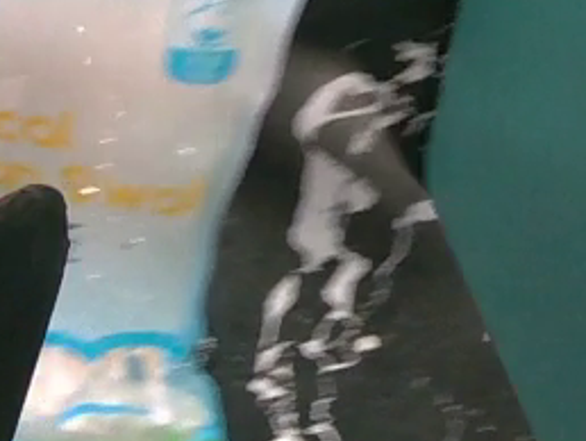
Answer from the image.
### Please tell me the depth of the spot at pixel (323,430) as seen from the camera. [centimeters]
25.1 cm

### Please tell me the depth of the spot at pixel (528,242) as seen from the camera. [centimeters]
14.3 cm

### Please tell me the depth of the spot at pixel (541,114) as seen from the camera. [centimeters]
14.0 cm

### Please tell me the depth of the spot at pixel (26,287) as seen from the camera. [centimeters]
13.6 cm

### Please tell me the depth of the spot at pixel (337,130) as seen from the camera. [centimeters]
20.9 cm

